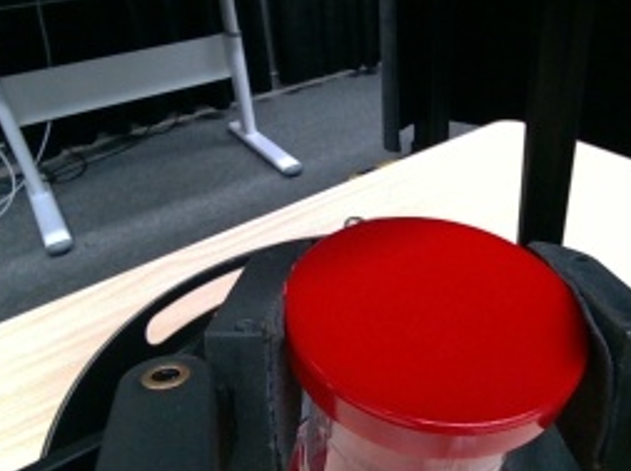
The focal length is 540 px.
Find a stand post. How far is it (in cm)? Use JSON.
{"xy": [552, 98], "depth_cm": 22.5}
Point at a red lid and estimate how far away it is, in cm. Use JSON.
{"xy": [435, 317], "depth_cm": 8.1}
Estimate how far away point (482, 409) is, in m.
0.068
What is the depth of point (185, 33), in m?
2.013
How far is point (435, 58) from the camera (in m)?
1.374
